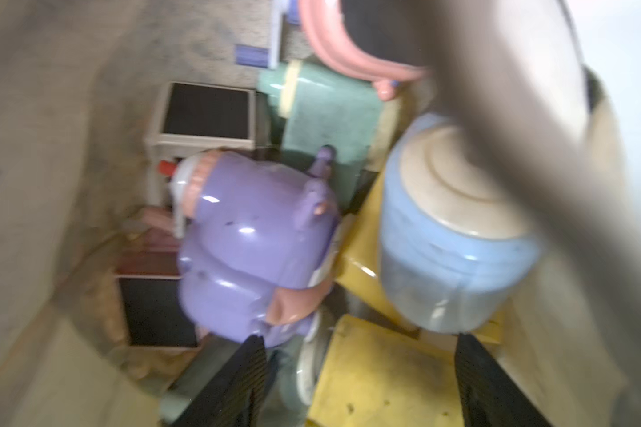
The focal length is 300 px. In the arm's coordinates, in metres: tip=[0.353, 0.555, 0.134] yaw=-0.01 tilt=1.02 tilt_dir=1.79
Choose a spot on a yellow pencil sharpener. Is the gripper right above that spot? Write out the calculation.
Yellow pencil sharpener: pixel (381, 391)
Spot straight below the gripper: (411, 355)
Gap right in the image: about -0.016 m
Gap up in the image: about -0.015 m
Image right, in the arm's axes = (cos(yaw), sin(yaw)) = (cos(-0.01), sin(-0.01)) = (1.000, -0.010)
Image up, in the arm's axes = (-sin(yaw), cos(yaw)) = (0.010, 1.000)
Move = gap right * image right + gap up * image up = -0.016 * (1.000, -0.010) + (-0.015) * (0.010, 1.000) = (-0.016, -0.015) m
Target = tip + move = (0.353, 0.555) + (-0.016, -0.015) = (0.337, 0.540) m
Distance to move = sqrt((-0.016)^2 + (-0.015)^2) = 0.022 m
Lined up (within 0.02 m)? 0.022 >= 0.02, so no
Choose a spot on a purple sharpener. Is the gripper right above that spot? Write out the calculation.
Purple sharpener: pixel (256, 238)
Spot straight below the gripper: (411, 355)
Gap right in the image: about -0.048 m
Gap up in the image: about 0.040 m
Image right, in the arm's axes = (cos(yaw), sin(yaw)) = (cos(-0.01), sin(-0.01)) = (1.000, -0.010)
Image up, in the arm's axes = (-sin(yaw), cos(yaw)) = (0.010, 1.000)
Move = gap right * image right + gap up * image up = -0.048 * (1.000, -0.010) + 0.040 * (0.010, 1.000) = (-0.048, 0.040) m
Target = tip + move = (0.353, 0.555) + (-0.048, 0.040) = (0.305, 0.595) m
Distance to move = sqrt((-0.048)^2 + 0.040^2) = 0.062 m
Lined up (within 0.02 m)? 0.062 >= 0.02, so no
